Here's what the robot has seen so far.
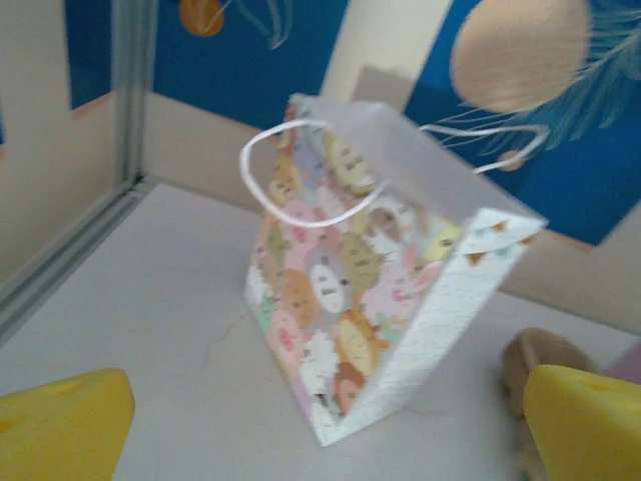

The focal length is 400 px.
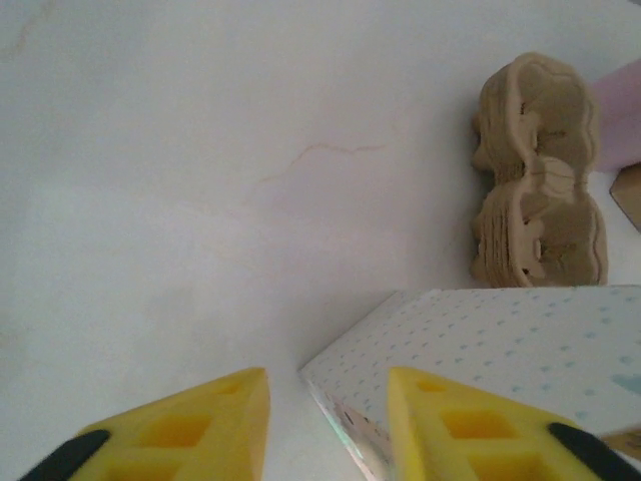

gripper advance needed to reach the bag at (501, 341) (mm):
70
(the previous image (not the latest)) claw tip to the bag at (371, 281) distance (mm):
215
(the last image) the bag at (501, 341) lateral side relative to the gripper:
right
